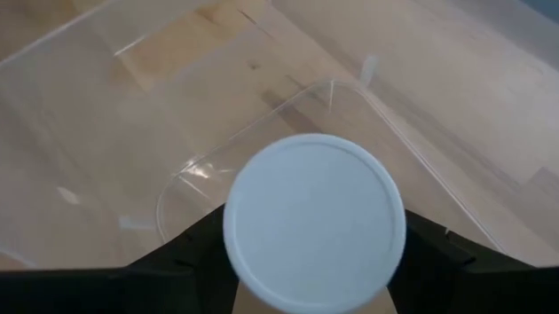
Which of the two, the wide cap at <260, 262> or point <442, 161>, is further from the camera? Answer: point <442, 161>
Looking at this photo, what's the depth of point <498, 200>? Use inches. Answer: 4.8 in
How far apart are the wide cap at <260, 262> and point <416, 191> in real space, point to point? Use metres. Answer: 0.090 m
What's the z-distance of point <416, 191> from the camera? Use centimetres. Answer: 12.7 cm
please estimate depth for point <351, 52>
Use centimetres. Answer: 15.2 cm
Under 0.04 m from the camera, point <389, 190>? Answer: no
